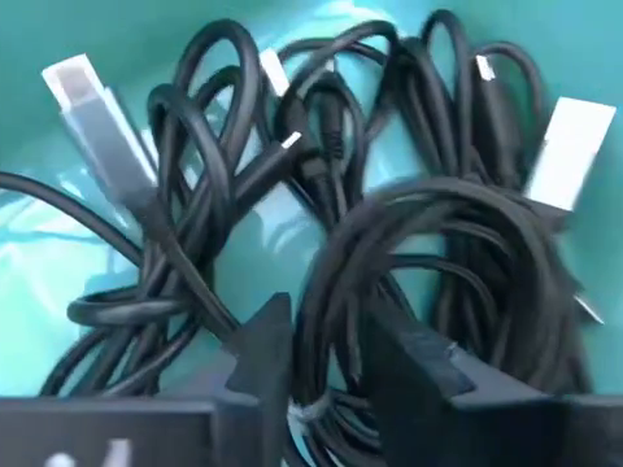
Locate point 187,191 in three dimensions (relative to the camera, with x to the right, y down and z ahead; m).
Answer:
(-0.034, -0.012, 0.114)

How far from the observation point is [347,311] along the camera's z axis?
10.2 cm

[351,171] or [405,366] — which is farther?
[351,171]

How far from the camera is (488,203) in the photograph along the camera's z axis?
107mm

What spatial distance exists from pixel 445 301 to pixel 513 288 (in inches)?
0.77

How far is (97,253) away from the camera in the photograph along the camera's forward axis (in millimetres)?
124

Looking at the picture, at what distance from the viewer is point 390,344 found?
8.1 centimetres

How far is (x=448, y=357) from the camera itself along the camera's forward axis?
0.232 feet

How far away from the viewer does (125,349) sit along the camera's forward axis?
110 millimetres

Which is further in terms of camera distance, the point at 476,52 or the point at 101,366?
the point at 476,52

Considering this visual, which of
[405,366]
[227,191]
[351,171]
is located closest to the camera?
[405,366]

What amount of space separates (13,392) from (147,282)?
5.8 centimetres

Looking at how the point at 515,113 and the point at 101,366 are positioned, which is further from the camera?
the point at 515,113

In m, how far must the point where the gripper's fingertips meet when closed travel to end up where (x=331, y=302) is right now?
0.010

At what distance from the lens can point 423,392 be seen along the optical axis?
6.8cm

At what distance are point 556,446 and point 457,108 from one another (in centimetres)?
10.5

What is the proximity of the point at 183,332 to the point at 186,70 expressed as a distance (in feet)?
0.240

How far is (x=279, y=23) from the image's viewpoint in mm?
136

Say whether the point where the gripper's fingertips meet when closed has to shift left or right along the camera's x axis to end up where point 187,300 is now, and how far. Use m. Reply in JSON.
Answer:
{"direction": "left", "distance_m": 0.036}

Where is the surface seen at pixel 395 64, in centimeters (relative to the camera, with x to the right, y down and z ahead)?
(2.5, -5.1, 12.8)

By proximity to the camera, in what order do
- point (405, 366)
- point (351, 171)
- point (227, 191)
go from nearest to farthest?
point (405, 366) < point (227, 191) < point (351, 171)

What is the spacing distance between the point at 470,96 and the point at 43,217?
13.1cm

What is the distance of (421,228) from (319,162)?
0.032 m

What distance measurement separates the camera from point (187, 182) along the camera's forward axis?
0.385 ft

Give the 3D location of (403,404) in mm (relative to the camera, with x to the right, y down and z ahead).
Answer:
(16, 31, 77)

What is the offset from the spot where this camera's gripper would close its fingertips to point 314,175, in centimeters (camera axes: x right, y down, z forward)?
(-0.4, -3.5, 0.8)

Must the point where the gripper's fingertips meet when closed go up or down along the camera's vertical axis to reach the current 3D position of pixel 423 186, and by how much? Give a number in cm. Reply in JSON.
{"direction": "up", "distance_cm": 3.1}
